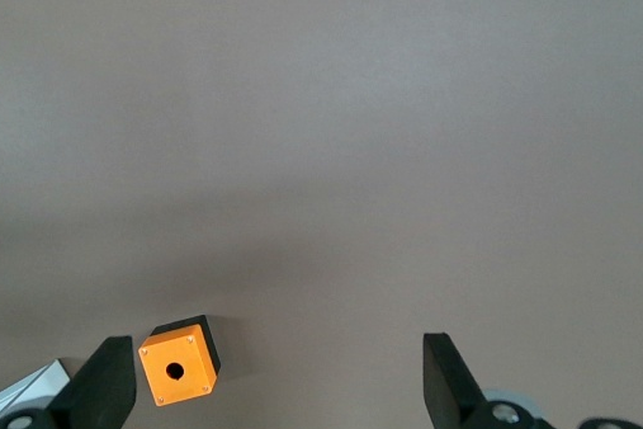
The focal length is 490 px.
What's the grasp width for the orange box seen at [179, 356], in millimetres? approx. 88 mm
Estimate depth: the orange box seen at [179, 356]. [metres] approx. 0.592 m
